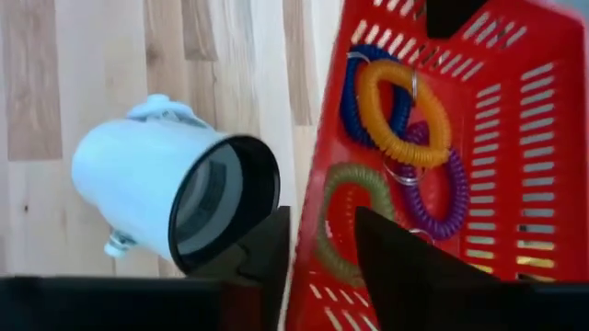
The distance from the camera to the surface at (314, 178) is 0.10 m.
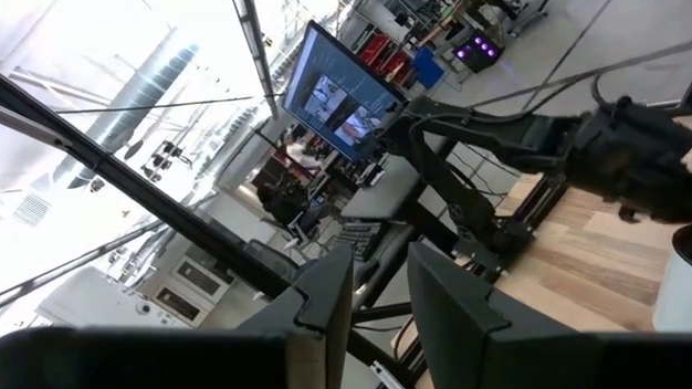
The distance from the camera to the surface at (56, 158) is 3.36 m.
